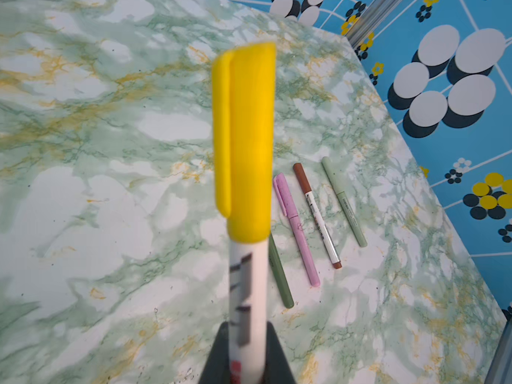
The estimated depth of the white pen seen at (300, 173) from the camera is 35 centimeters.
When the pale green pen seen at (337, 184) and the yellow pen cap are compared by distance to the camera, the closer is the yellow pen cap.
